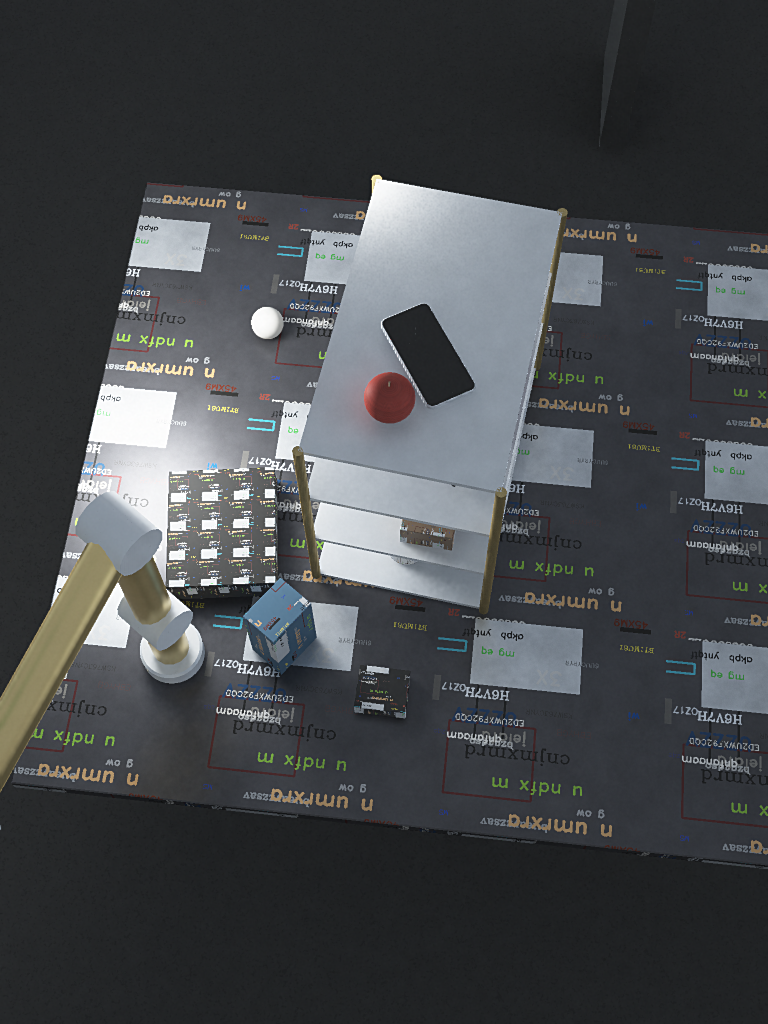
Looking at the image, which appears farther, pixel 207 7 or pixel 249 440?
pixel 207 7

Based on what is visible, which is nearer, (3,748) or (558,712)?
(3,748)

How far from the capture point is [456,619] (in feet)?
7.35

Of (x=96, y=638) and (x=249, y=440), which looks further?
(x=249, y=440)

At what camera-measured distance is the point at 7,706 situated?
5.725ft

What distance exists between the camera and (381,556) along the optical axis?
2.28 metres

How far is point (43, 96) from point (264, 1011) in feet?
7.92

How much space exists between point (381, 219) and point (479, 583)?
0.61 meters

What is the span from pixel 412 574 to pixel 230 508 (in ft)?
1.04

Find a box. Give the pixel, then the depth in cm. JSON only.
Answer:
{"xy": [382, 691], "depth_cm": 216.0}

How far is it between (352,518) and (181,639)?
32.3 centimetres

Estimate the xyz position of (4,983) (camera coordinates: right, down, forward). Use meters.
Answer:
(-0.756, 0.939, 2.746)

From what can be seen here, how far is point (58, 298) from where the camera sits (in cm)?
342.6

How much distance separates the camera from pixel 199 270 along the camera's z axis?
2.53m

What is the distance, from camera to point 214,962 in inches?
108.56

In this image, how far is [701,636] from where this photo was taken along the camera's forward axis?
7.291 feet

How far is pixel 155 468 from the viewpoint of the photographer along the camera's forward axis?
2.36 metres

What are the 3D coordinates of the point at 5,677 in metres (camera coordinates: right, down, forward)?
(-0.828, 0.362, 3.014)
